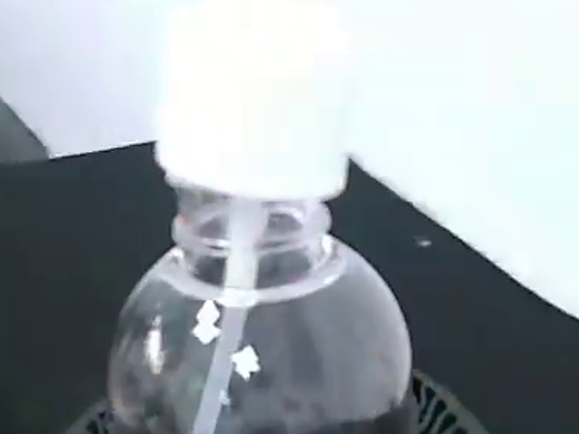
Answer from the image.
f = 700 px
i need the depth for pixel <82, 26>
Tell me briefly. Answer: The image puts pixel <82, 26> at a depth of 0.838 m.
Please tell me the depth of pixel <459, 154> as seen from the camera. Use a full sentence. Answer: As far as I can tell, pixel <459, 154> is 0.489 m from the camera.
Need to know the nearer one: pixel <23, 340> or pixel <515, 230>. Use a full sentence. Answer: Weighing pixel <23, 340> against pixel <515, 230> for camera distance, the nearer is pixel <23, 340>.
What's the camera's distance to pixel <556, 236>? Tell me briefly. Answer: Along the camera's viewing axis, pixel <556, 236> is 0.444 m out.
